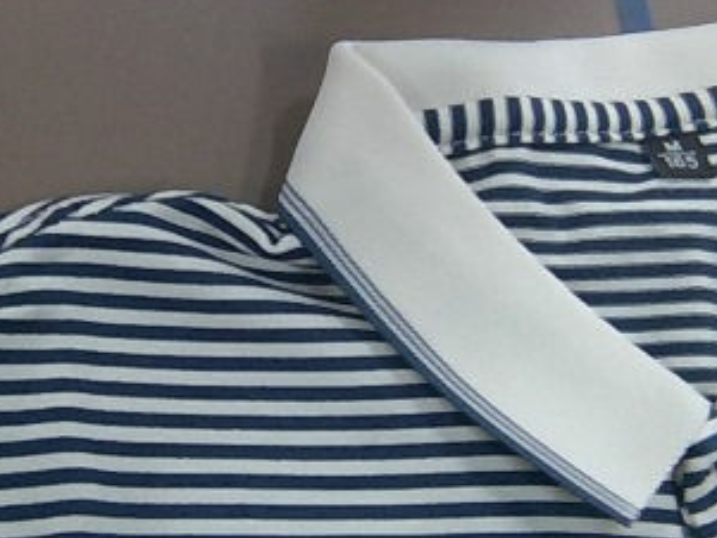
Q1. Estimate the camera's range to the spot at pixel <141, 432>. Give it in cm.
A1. Approximately 22 centimeters.

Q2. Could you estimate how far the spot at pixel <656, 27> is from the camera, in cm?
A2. Close to 31 centimeters.

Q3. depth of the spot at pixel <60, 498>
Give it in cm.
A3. The depth is 21 centimeters.

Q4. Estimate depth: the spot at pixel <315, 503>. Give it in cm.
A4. Close to 22 centimeters.

